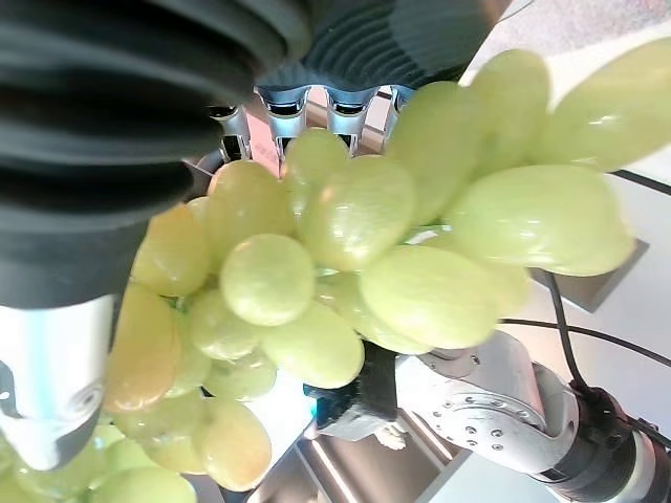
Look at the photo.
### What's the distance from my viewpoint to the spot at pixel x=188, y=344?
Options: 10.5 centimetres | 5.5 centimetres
10.5 centimetres

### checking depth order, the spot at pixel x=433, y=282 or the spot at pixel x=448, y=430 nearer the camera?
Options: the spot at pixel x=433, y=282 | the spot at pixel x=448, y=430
the spot at pixel x=433, y=282

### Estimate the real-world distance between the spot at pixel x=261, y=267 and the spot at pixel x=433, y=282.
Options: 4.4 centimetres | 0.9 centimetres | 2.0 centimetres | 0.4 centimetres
4.4 centimetres

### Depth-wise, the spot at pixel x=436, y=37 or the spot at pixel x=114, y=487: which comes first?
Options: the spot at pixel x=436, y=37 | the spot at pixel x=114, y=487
the spot at pixel x=436, y=37

